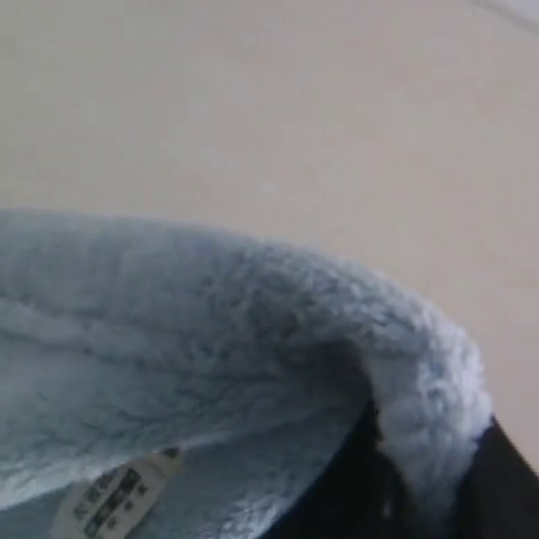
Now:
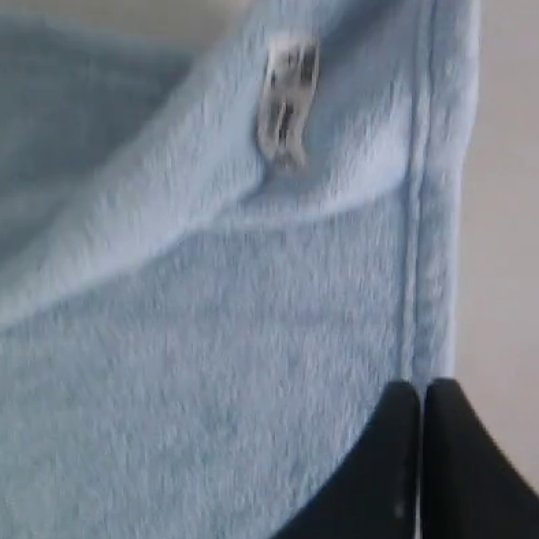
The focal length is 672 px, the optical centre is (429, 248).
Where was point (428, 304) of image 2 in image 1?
hidden
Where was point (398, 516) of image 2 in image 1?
on the gripper
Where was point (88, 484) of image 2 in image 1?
out of view
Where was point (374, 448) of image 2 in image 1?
on the gripper
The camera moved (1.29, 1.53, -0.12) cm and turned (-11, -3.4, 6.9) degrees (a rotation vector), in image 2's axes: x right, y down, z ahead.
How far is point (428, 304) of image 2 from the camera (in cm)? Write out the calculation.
In image 1: hidden, so can't triangulate
Depth by eye ≈ 28.2 cm
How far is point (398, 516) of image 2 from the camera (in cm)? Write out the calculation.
In image 1: it moves with the camera, so can't triangulate
Depth by eye ≈ 7.5 cm
